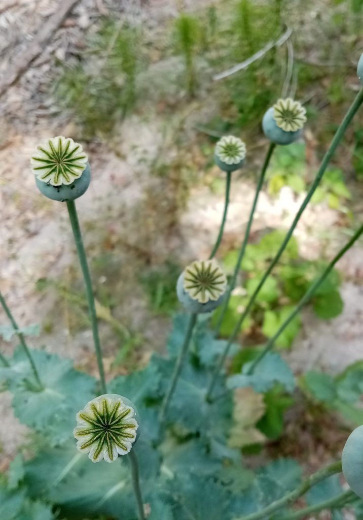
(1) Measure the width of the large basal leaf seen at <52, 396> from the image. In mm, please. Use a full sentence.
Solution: Edge to edge, the large basal leaf seen at <52, 396> spans 77 millimeters.
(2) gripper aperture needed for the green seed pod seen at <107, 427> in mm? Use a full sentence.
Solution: The width across the green seed pod seen at <107, 427> works out to 33 millimeters.
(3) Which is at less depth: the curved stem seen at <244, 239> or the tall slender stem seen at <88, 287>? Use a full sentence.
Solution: Between the curved stem seen at <244, 239> and the tall slender stem seen at <88, 287>, the lens is nearest to the tall slender stem.
